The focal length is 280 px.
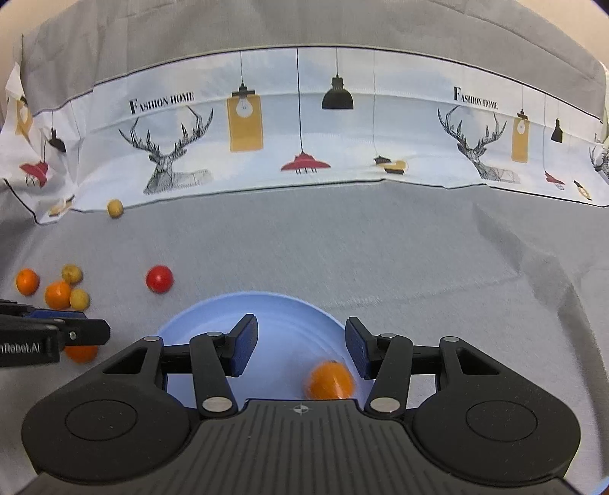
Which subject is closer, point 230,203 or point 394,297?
point 394,297

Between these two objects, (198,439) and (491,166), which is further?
(491,166)

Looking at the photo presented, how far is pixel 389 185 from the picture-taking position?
410 mm

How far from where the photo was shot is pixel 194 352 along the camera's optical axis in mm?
82

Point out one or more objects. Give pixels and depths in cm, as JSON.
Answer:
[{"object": "blurred orange", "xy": [330, 381], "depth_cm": 19.1}, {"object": "light blue plate", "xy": [289, 316], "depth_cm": 25.2}, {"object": "printed white cloth", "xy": [305, 126], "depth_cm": 47.8}]

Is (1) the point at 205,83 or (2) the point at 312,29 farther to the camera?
(1) the point at 205,83

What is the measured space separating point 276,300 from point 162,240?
0.190m

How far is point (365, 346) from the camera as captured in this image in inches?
3.80

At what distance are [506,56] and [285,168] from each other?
56.0cm

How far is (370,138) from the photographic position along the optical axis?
491mm

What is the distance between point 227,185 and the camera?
417 mm

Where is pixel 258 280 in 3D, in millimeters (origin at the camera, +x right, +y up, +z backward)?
(-47, -26, -299)

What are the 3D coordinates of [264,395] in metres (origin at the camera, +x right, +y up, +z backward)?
(-0.031, -0.115, -0.212)

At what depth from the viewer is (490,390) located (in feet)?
0.179

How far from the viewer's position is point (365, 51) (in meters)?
0.400

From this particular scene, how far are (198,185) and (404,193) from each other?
1.037ft

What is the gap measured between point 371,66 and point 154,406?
542 mm

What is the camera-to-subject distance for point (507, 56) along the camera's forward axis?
15.03 inches
